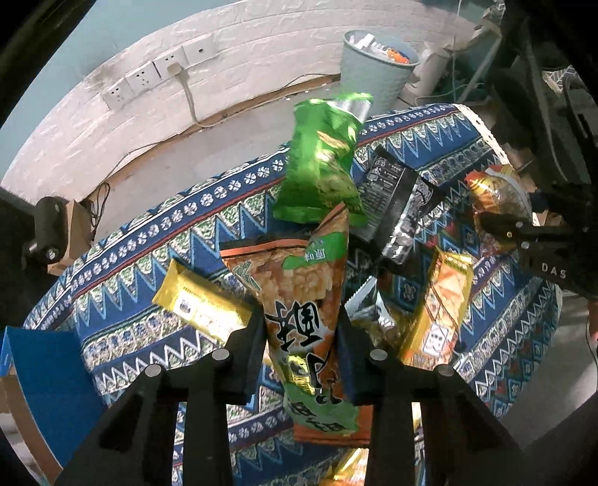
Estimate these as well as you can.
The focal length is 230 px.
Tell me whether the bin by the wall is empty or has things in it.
It has things in it
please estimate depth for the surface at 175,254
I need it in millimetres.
189
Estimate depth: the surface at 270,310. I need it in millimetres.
100
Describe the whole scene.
A black two-fingered gripper reaches over a table covered with a blue patterned cloth, where several colourful snack packets are scattered. Another black gripper reaches in from the right. Behind the table are a white brick wall with sockets, some cables and a bin.
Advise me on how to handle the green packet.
Grip it gently to avoid crushing the contents
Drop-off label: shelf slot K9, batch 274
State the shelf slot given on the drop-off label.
K9
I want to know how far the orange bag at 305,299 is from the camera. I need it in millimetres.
96
